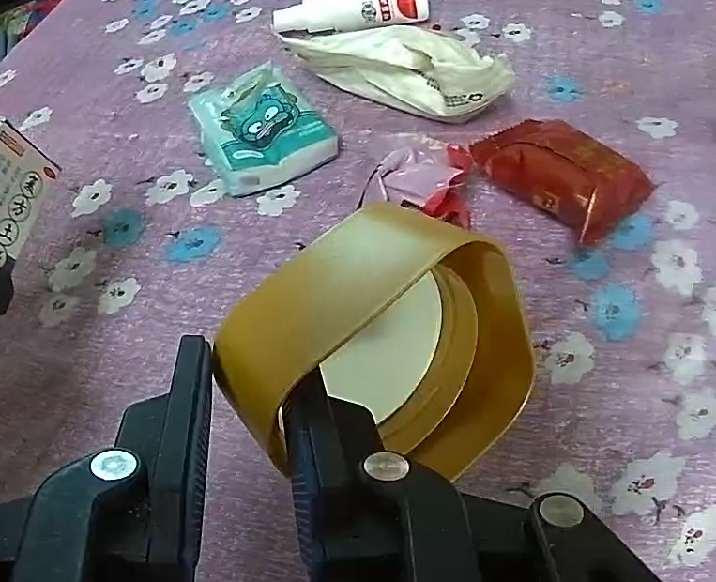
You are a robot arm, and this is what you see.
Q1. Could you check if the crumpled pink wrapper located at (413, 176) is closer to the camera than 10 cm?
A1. no

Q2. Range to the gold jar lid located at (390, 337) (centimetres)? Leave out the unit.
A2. 15.0

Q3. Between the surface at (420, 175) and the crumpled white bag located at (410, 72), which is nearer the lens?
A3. surface at (420, 175)

